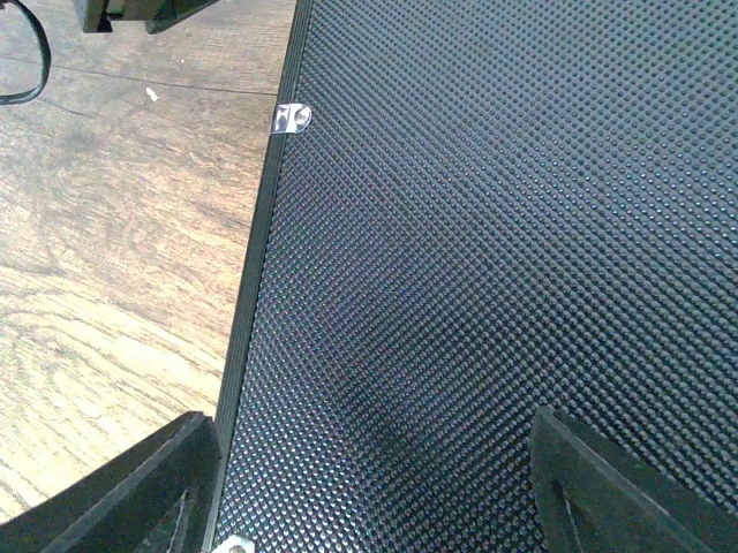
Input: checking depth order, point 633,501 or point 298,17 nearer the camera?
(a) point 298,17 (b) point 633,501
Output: (b) point 633,501
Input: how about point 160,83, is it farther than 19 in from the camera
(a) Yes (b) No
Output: (b) No
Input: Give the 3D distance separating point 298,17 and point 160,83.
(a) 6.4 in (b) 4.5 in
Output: (a) 6.4 in
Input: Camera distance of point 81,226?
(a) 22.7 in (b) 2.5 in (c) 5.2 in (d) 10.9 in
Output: (d) 10.9 in
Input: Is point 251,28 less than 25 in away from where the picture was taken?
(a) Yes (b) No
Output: (a) Yes
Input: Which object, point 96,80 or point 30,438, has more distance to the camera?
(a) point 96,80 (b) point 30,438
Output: (a) point 96,80
